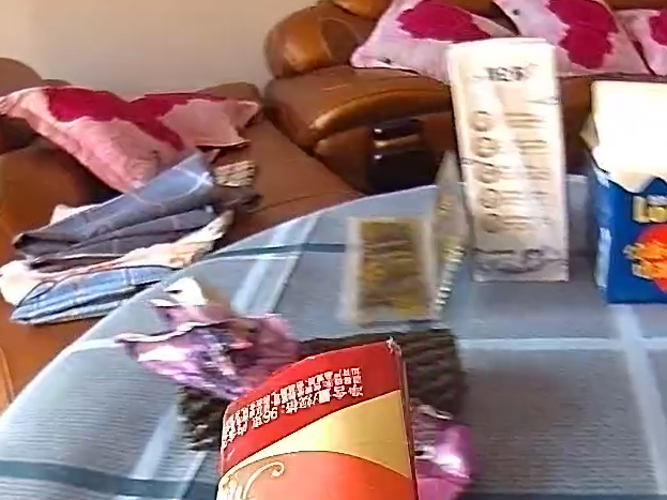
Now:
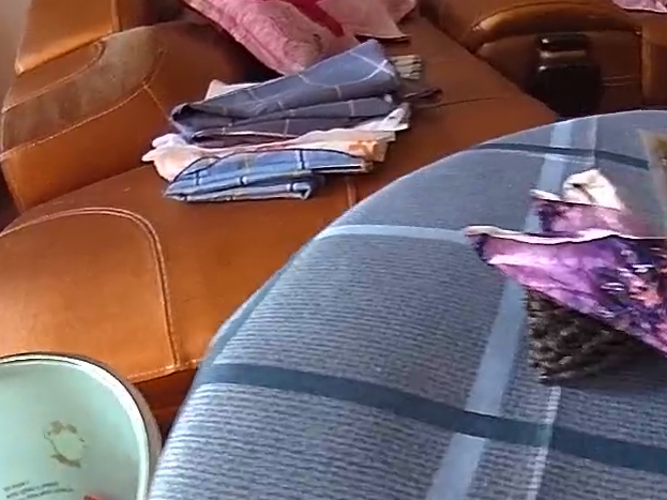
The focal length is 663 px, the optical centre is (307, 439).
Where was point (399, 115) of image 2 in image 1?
[218, 224]
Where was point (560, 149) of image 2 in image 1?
[273, 248]
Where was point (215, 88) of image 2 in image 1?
[60, 212]
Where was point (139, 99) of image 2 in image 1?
out of view
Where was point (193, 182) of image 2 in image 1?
[35, 306]
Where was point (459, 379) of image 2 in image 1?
[129, 454]
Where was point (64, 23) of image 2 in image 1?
out of view
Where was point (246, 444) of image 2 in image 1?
out of view
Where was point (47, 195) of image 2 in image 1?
out of view
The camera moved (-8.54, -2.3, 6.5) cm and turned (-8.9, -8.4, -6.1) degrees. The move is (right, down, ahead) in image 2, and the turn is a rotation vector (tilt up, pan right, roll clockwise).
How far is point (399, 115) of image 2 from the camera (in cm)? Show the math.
Match in image 1: (218, 224)
Lens distortion: too large to triangulate
Depth by eye ≈ 86.6 cm
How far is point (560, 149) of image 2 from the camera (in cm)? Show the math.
Match in image 1: (273, 248)
Lens distortion: too large to triangulate
Depth by eye ≈ 32.0 cm
